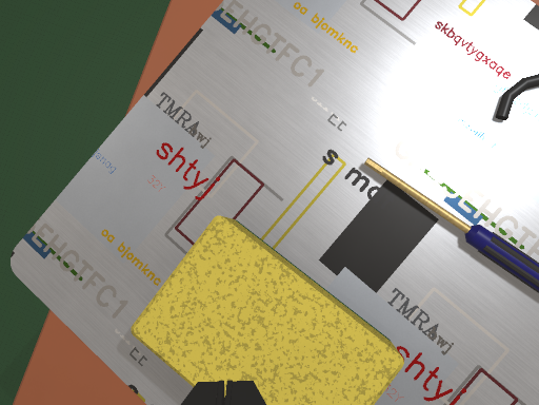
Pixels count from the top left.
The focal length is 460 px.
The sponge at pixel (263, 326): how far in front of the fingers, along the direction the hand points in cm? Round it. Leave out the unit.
8
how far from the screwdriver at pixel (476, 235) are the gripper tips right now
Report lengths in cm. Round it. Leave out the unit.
16
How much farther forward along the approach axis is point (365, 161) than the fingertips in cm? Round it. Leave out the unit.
14
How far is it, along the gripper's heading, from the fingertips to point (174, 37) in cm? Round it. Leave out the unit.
19
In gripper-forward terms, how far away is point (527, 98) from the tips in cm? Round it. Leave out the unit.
15
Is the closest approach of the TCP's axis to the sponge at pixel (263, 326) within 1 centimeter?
no
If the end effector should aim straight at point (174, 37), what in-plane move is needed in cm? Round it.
4 to the left, then 10 up
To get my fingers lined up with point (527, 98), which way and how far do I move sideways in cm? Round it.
15 to the right
